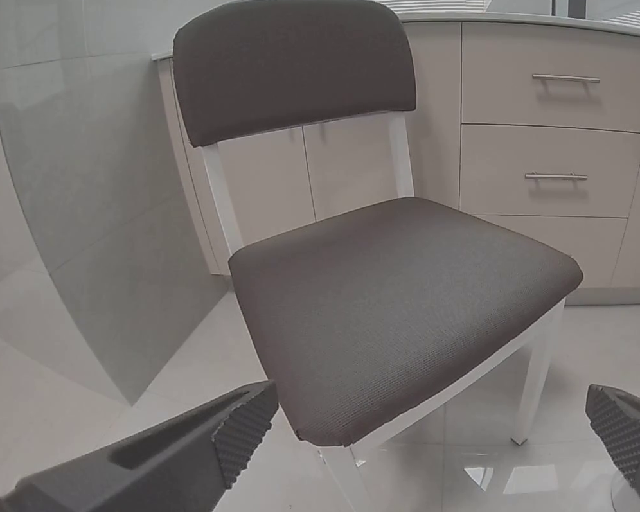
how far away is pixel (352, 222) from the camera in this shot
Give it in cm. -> 53.9 centimetres.
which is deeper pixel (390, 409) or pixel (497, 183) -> Pixel (497, 183).
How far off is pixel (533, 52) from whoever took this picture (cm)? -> 50.9 centimetres.
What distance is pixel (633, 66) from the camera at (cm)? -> 42.7 centimetres.
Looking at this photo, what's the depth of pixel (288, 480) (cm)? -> 61.9 centimetres.
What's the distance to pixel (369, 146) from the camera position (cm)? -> 74.8 centimetres.
